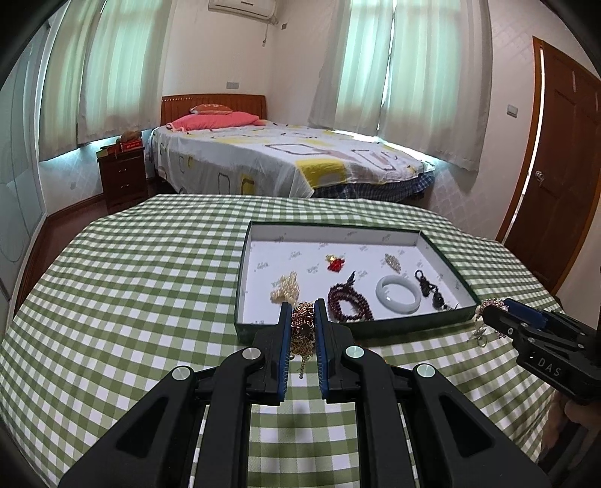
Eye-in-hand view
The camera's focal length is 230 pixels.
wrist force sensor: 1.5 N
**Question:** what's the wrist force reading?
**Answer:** The wrist force sensor reads 1.5 N.

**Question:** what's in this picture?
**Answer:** A gripper is holding a piece of jewelry over a checked tablecloth, in front of a shallow box with more jewelry in it, with a bed in the background.

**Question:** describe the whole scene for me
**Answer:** This is a bedroom with a cloth-covered table in the foreground and a shallow box of bracelets and other jewelry on it. Black gripper jaws reach in from the bottom edge, and another gripper with a hand on it is at the right. Behind the table are a bed, a nightstand, curtained windows and a brown door.

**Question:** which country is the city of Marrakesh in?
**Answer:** Marrakesh is in Morocco.

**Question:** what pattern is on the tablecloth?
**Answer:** It has a green and white checked pattern.

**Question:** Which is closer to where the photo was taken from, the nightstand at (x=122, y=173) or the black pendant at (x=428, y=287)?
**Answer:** the black pendant

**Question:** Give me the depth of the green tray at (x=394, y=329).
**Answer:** 240 mm

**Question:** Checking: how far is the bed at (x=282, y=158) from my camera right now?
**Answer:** 674 mm

